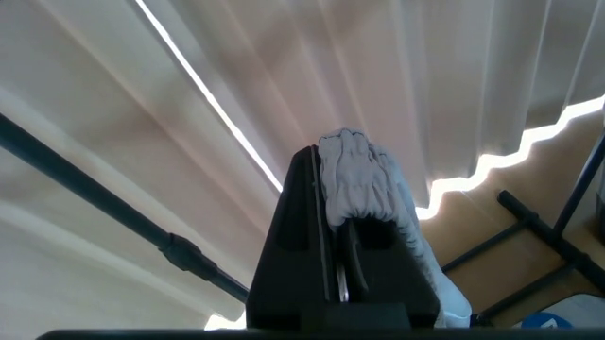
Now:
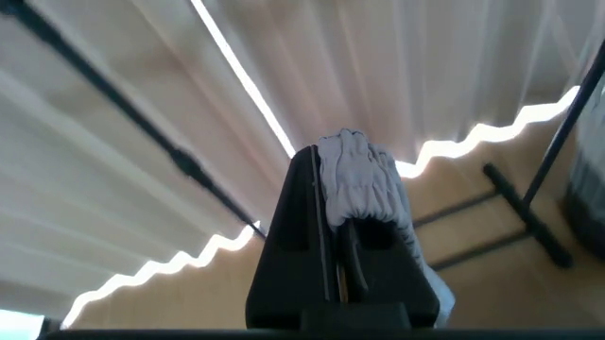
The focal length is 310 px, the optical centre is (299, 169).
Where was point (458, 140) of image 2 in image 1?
[468, 175]
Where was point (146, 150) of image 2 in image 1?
[122, 231]
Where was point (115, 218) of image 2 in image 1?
[88, 316]
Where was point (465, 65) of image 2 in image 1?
[470, 94]
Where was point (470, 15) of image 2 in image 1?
[473, 42]
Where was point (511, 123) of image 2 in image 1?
[517, 148]
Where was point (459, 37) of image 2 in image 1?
[464, 65]
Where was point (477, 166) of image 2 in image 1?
[493, 197]
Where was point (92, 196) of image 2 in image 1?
[55, 296]
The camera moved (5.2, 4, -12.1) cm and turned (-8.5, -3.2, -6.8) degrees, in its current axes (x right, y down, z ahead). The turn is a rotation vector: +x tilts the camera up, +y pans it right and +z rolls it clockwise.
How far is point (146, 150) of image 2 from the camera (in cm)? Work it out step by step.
In image 1: (122, 231)
Lens distortion: small
Corrected for the turn = (122, 231) rotated by (8.5, 3.2, 6.8) degrees = (143, 164)
Disparity in y = 164 − 150 = 14 px
Pixels from centre = 164 − 169 = -5 px
Depth = (focal length × move down − pixels from centre × move ahead) / disparity = (310 × 4 − (-5) × (-12.1)) / 14 = (1240 − 60.5) / 14 = 1179.5 / 14 = 84.2 cm
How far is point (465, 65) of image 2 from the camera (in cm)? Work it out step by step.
In image 1: (470, 94)
Lens distortion: small
Corrected for the turn = (470, 94) rotated by (8.5, 3.2, 6.8) degrees = (513, 64)
Disparity in x = 513 − 465 = 48 px
Pixels from centre = 513 − 299 = 214 px
Depth = (focal length × move right − pixels from centre × move ahead) / disparity = (310 × 5.2 − 214 × (-12.1)) / 48 = (1612 − (-2589.4)) / 48 = 4201.4 / 48 = 87.5 cm
